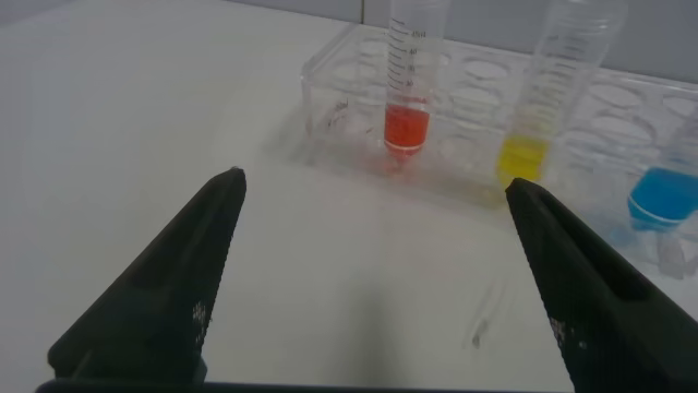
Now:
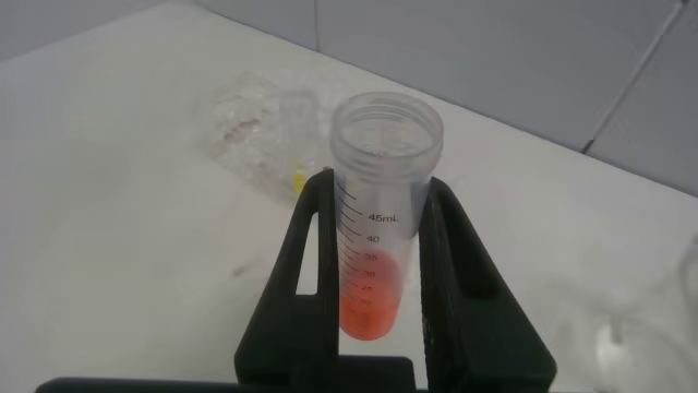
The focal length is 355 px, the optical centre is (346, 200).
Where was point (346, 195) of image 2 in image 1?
moved
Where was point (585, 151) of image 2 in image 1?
out of view
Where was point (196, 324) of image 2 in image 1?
out of view
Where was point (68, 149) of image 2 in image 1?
[39, 185]
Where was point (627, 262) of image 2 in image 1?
out of view
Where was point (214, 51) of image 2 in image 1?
[218, 34]
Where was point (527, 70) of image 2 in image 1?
out of view
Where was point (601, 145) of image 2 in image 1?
out of view
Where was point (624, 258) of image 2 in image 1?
out of view
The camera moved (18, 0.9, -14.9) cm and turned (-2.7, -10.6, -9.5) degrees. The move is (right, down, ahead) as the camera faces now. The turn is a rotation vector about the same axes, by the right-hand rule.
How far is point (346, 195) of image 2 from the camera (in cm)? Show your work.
Same point in image 1: it moved, so can't triangulate
Estimated depth ≈ 11.1 cm
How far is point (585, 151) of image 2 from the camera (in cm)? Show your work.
Same point in image 1: out of view, so can't triangulate
Estimated depth ≈ 39.6 cm
